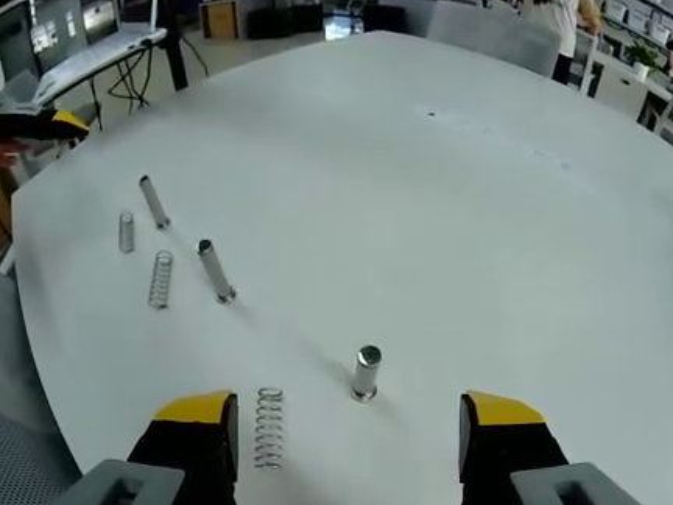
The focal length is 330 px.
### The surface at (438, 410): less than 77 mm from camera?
no

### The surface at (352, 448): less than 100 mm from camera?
no

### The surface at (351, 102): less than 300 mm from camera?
no

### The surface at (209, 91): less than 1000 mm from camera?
yes

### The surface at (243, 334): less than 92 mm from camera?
no

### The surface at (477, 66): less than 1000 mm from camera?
yes

